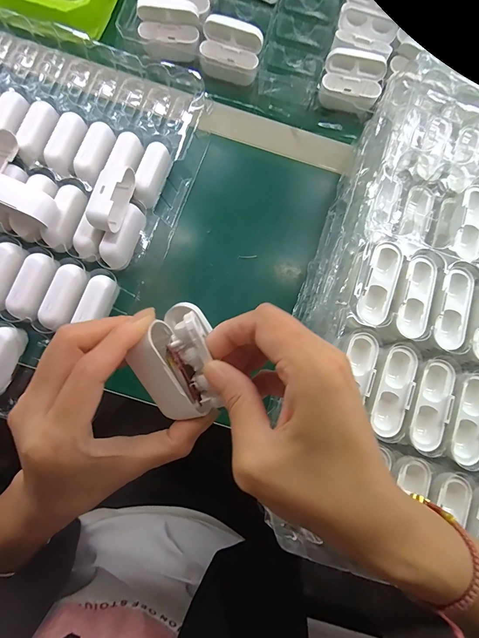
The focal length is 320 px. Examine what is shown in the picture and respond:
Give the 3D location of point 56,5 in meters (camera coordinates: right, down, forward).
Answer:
(-0.200, -0.342, 0.351)

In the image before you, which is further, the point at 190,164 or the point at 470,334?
the point at 190,164

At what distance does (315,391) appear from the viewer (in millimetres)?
135

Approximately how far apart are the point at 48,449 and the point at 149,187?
0.841 ft

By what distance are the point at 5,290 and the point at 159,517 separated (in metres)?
0.29

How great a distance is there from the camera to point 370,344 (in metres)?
0.24

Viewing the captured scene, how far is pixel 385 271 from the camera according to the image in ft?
0.82

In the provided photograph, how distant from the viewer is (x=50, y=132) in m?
0.32

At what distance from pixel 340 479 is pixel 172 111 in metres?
0.39

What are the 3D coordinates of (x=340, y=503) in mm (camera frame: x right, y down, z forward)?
(41, 75, 130)

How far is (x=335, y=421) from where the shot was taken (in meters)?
0.13

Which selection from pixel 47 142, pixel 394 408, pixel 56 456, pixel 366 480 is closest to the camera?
pixel 366 480

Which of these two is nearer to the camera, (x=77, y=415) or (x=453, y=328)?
(x=77, y=415)

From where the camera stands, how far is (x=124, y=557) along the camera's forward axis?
1.086 feet

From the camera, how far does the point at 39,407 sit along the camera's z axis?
0.539ft

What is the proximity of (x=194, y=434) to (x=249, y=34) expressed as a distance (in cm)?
40.5

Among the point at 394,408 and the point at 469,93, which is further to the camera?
the point at 469,93

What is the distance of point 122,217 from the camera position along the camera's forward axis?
30.3 cm

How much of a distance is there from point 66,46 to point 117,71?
57mm

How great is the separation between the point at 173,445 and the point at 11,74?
0.43 metres

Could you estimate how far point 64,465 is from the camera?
6.47 inches

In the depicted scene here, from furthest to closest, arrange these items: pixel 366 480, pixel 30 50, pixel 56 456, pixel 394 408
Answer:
pixel 30 50
pixel 394 408
pixel 56 456
pixel 366 480

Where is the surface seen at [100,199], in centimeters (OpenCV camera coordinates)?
(-12.4, -10.7, 28.7)
